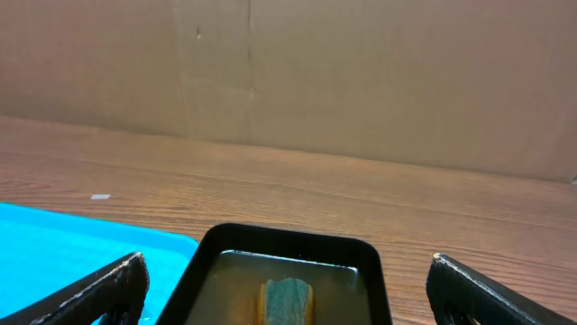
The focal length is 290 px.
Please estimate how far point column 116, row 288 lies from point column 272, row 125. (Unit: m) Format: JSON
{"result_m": 0.562}
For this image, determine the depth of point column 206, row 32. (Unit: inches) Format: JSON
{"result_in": 22.0}
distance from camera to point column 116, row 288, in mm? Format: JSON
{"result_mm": 78}
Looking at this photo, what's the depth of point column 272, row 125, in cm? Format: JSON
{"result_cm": 62.9}
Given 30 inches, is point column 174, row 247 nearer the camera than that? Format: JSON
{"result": true}
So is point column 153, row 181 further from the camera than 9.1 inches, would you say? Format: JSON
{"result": true}
